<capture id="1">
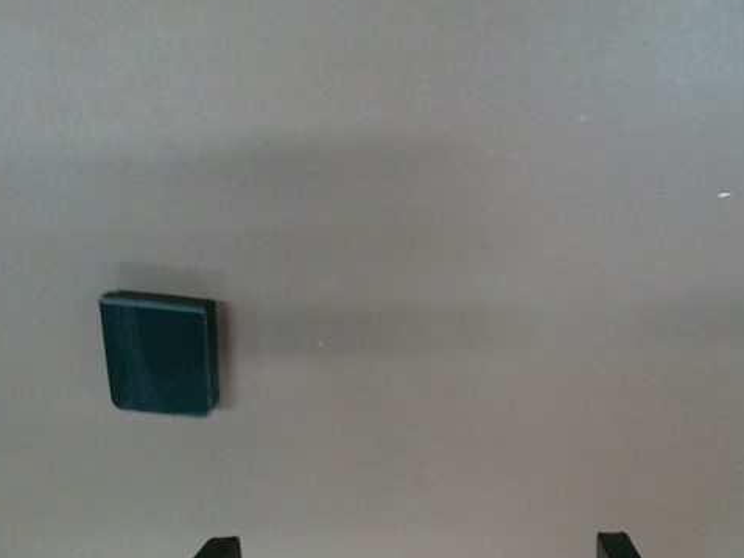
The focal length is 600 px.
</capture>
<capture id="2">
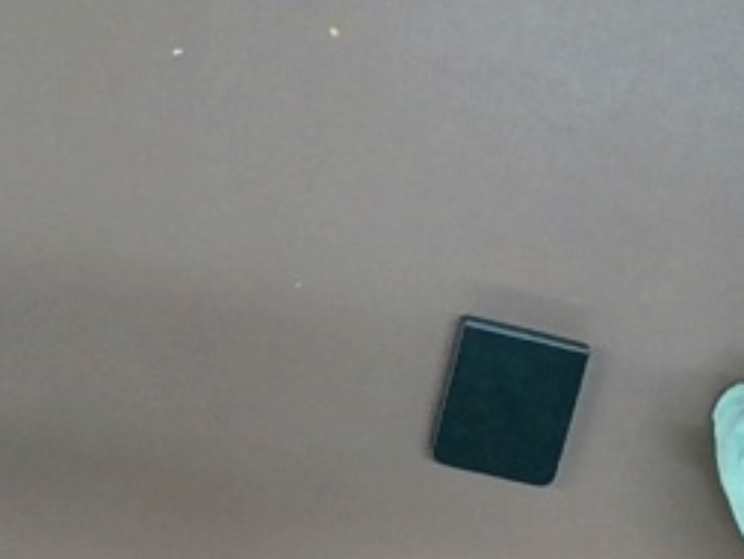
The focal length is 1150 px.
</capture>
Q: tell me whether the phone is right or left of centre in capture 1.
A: Left.
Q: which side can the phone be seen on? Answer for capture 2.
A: Right.
